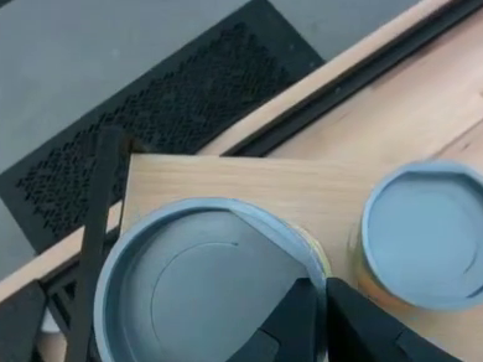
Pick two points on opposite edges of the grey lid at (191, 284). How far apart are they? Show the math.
Actual size ≈ 6.2 cm
Opposite edges: (100, 353), (278, 219)
Size in the image = sqrt((278 - 100)^2 + (353 - 219)^2) = 223 px
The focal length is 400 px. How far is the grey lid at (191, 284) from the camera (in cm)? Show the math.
Distance = focal length * actual size / size in the image = 400 * 6.2 / 223 = 11.1 cm
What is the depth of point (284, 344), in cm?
6.8
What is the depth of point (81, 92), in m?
1.417
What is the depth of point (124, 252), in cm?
11.5
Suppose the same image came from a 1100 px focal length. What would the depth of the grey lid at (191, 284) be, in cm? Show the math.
Distance = focal length * actual size / size in the image = 1100 * 6.2 / 223 = 30.6 cm
